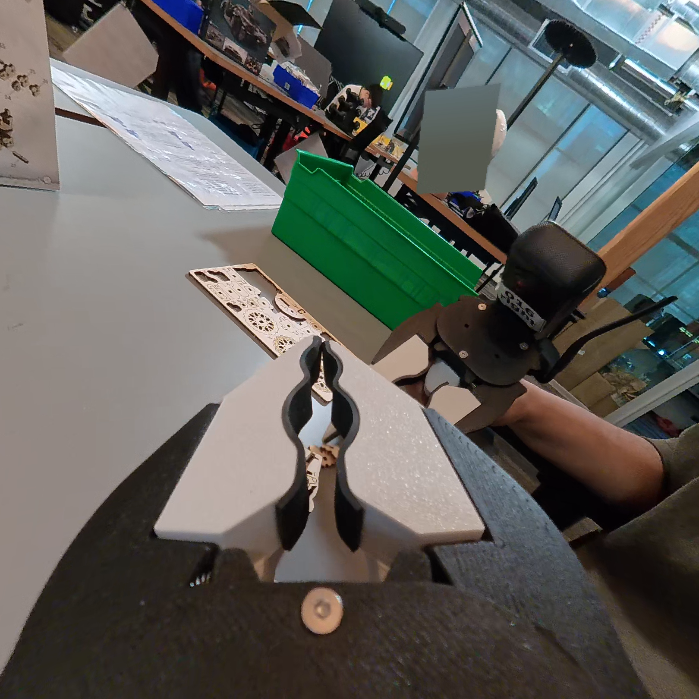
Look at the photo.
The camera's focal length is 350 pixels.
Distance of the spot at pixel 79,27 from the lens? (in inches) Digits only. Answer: 124.8
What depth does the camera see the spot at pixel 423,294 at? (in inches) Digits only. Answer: 17.1
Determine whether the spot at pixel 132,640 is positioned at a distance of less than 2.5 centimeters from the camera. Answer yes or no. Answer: no
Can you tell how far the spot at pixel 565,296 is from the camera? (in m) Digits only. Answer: 0.185
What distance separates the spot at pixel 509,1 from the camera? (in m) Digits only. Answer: 4.990
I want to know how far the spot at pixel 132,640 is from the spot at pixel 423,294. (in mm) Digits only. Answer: 422
